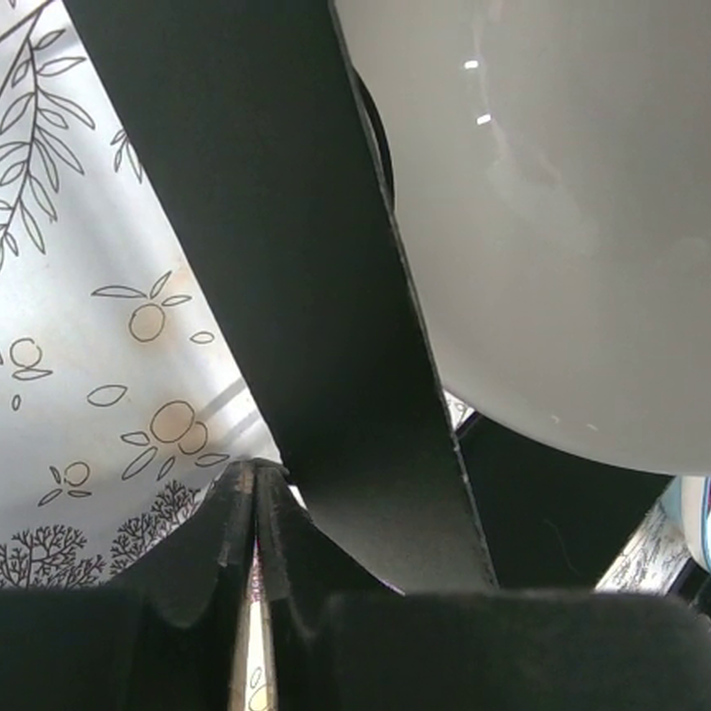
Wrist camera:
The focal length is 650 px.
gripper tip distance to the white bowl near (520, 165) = 3.6 inches
